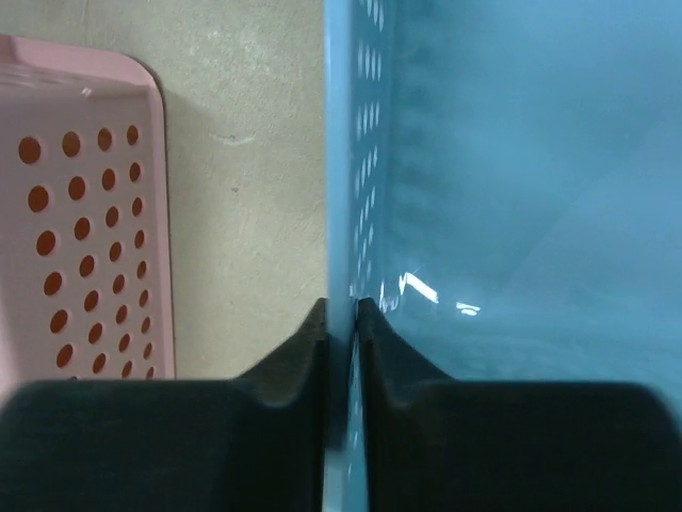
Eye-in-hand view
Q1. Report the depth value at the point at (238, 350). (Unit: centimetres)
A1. 21.8 centimeters

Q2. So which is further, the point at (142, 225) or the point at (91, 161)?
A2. the point at (142, 225)

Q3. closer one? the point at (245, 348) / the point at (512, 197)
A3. the point at (512, 197)

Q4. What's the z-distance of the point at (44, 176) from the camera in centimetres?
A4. 12.8 centimeters

